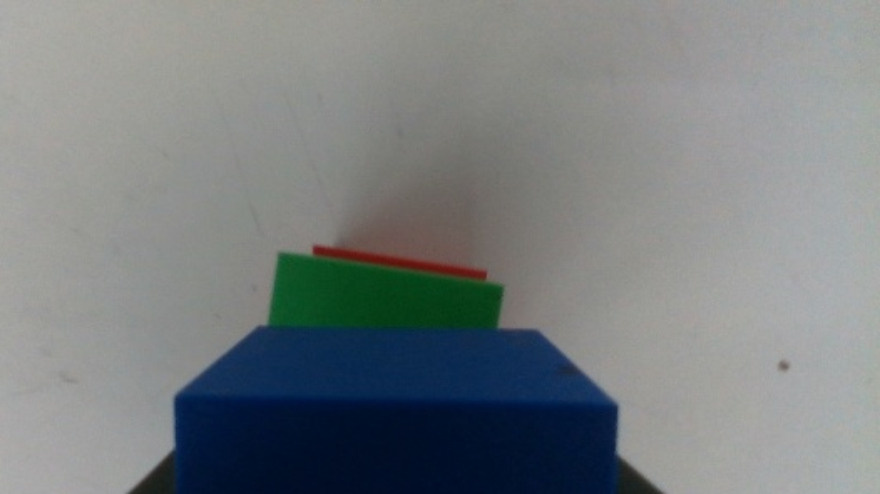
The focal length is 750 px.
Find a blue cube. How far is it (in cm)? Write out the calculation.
Position in the image: (393, 452)
Edge pixels: (176, 465), (618, 465)
Apparent size = 618 − 176 = 442 px
Real size ≈ 5.6 cm
Distance from the camera = focal length × real size ÷ apparent size = 750 × 5.6 ÷ 442 = 9.5 cm
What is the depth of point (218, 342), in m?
0.261
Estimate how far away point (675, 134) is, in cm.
25.6
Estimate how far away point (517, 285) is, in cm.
25.8
